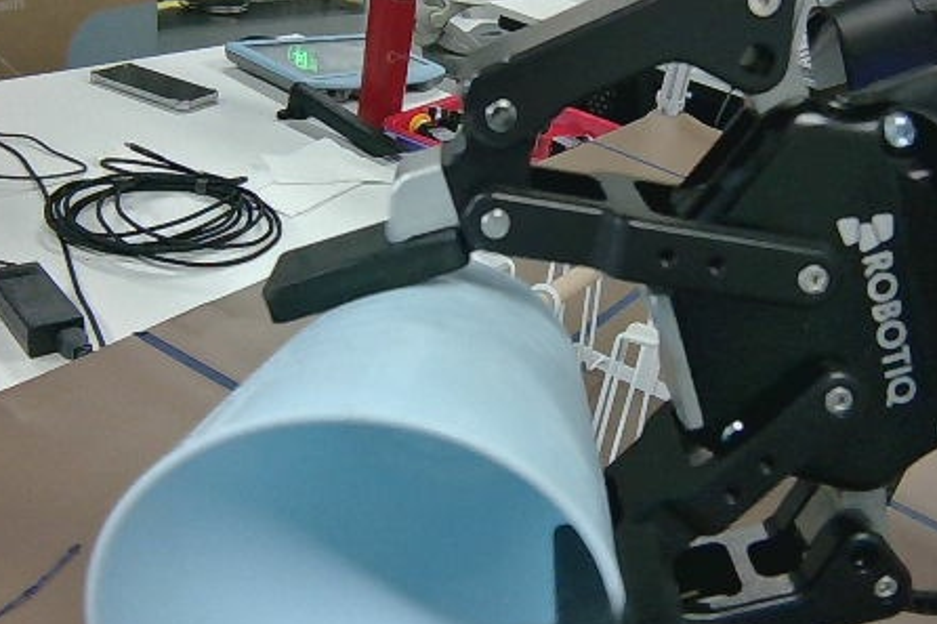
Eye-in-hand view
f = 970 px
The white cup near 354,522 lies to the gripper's left.
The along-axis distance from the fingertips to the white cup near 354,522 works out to 1.0 in.
